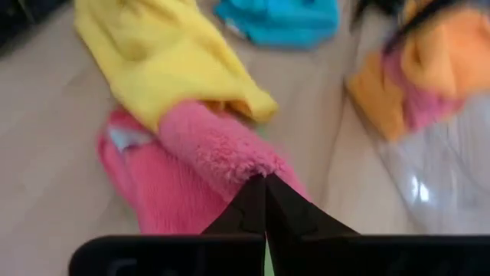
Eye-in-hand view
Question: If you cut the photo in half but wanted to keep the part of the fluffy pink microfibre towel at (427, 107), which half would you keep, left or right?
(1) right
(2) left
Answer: (1) right

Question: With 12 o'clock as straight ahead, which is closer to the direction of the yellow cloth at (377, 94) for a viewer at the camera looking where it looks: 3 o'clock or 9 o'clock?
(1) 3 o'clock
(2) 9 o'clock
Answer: (1) 3 o'clock

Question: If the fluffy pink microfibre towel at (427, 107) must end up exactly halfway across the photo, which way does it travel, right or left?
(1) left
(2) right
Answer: (1) left

